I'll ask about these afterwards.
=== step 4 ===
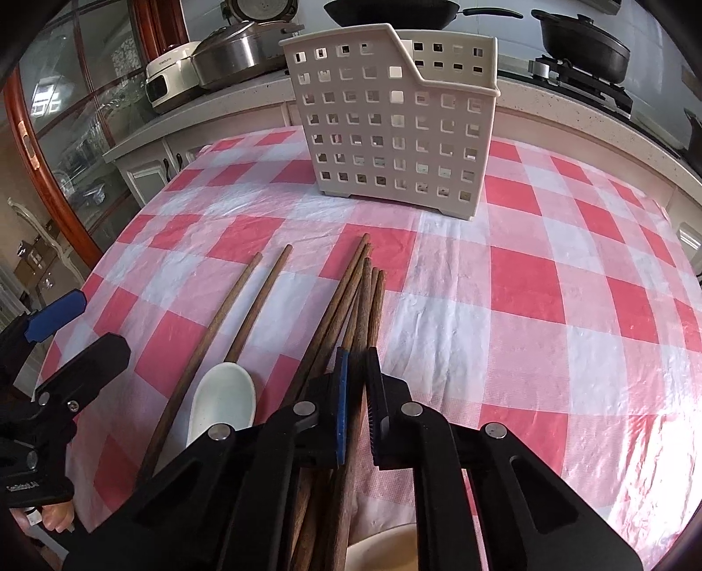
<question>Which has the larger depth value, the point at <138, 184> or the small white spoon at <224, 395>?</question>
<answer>the point at <138, 184></answer>
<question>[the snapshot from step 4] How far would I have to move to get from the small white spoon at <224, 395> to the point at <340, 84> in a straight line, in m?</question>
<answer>about 0.206 m</answer>
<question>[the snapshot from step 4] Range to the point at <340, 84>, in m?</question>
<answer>about 0.148 m</answer>
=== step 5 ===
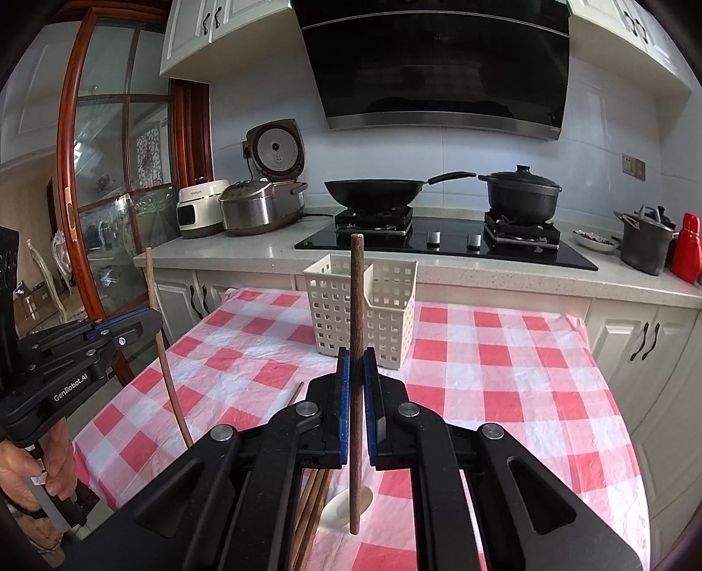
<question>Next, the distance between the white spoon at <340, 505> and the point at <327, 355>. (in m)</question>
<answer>about 0.255 m</answer>
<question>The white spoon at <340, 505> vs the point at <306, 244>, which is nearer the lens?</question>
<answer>the white spoon at <340, 505></answer>
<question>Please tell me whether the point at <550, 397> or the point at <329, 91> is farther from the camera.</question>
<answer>the point at <329, 91></answer>
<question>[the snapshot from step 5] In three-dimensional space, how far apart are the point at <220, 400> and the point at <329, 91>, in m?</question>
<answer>about 0.993 m</answer>
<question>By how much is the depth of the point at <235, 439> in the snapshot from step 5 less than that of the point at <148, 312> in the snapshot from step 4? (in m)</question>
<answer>0.122 m</answer>
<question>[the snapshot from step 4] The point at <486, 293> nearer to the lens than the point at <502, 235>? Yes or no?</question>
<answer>yes</answer>
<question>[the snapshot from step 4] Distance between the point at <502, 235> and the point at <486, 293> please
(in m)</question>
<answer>about 0.063 m</answer>
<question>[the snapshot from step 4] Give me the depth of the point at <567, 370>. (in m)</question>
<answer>about 0.116 m</answer>
